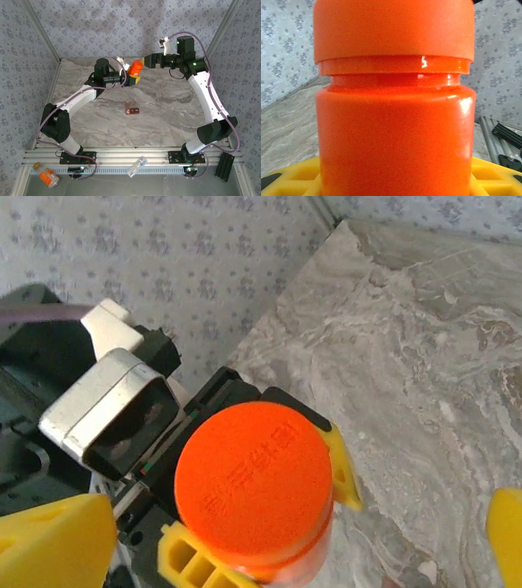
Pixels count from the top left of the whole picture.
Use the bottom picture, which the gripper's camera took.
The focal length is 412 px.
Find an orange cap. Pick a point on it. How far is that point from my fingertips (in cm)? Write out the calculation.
Where the fingertips would meet: pixel (301, 510), depth ≈ 9.3 cm
Orange cap: pixel (255, 483), depth ≈ 12.4 cm
Ahead = object depth − fingertip depth = 12.4 − 9.3 = 3.1 cm
Right of the fingertips ≈ -1.3 cm
Down from the fingertips ≈ 0.3 cm
Distance = √(ahead² + right² + down²) = √(3.1² + (-1.3)² + 0.3²) = 3.4 cm
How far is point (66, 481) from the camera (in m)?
0.238
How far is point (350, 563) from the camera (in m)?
0.463
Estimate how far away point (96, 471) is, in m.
0.152
